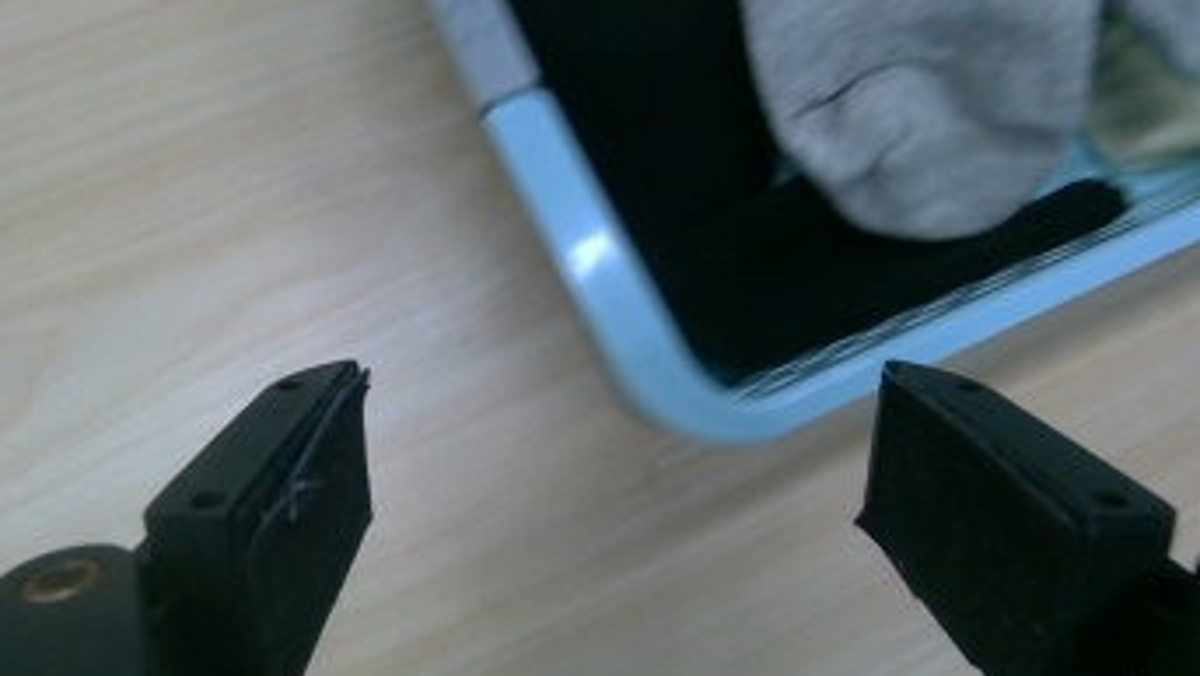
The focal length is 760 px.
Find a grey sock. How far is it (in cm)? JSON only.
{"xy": [918, 40], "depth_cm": 19.7}
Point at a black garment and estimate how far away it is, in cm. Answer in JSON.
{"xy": [774, 278], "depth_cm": 19.5}
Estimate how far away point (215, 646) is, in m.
0.068
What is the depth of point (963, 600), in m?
0.081
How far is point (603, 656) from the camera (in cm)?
19.0
